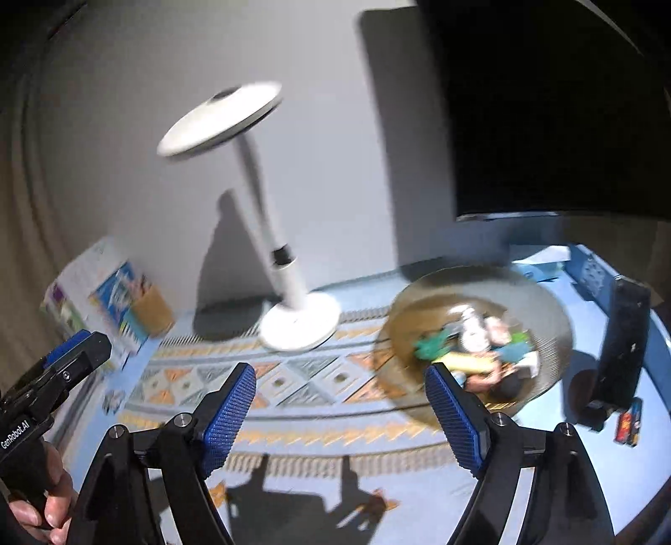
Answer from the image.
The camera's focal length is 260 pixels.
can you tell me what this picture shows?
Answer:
a black gripper with blue textured pads reaches over a table with a patterned mat, a white lamp, a see-through bowl of small colorful items and a dark screen behind.
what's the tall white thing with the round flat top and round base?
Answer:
it's a desk lamp.
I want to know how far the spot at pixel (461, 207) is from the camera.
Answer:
Around 0.34 m.
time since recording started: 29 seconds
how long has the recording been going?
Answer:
29 seconds
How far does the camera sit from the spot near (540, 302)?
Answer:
Around 0.31 m.
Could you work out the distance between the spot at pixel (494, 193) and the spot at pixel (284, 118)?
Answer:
Around 0.36 m.
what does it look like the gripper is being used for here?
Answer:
maybe handling items on a table
